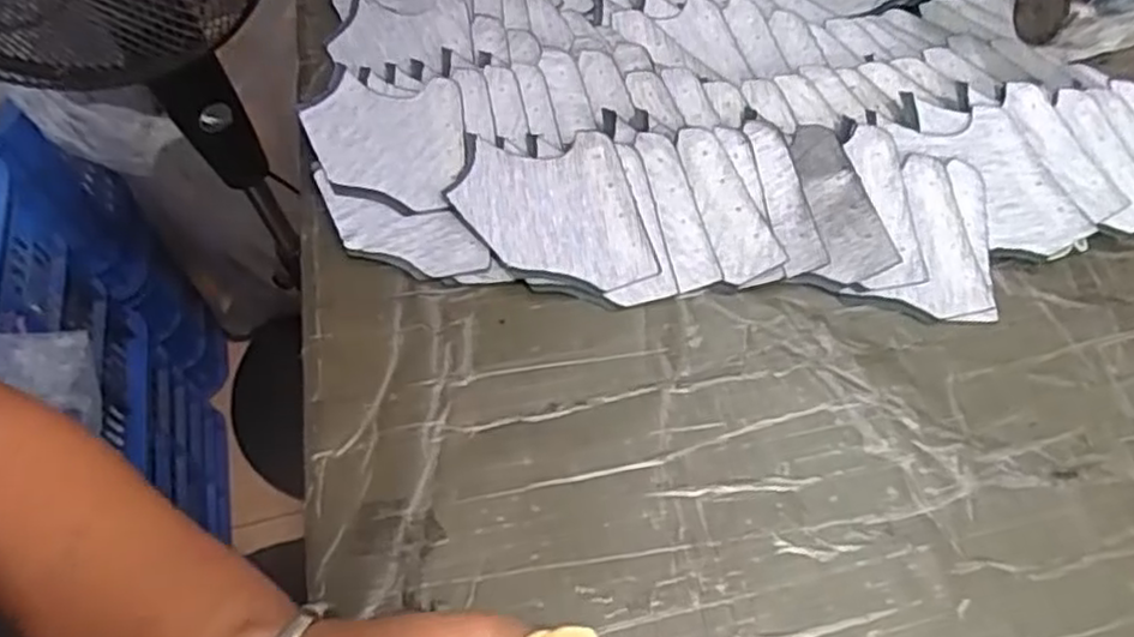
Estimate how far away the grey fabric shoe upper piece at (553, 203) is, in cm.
49.7
